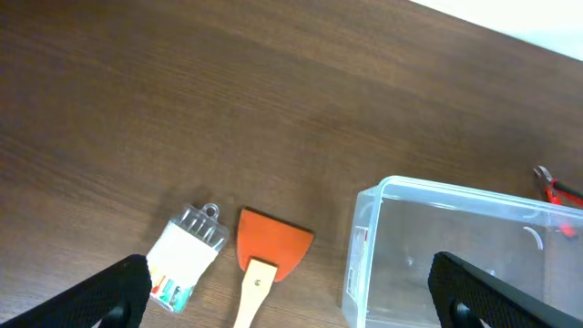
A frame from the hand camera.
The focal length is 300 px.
Q: Which side should the gripper move toward to decrease its distance from the scraper? Answer in JSON.
A: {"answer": "left"}
Q: The spot occupied by the scraper at (274, 242) is where the wooden handle at (260, 274) needs to end up; what move in the camera's left/right, up/down and forward/back directions gets it there? (Unit: centimetres) Count left and up and forward as positive. Answer in JSON.
A: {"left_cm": -1.7, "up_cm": 3.5, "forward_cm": 1.5}
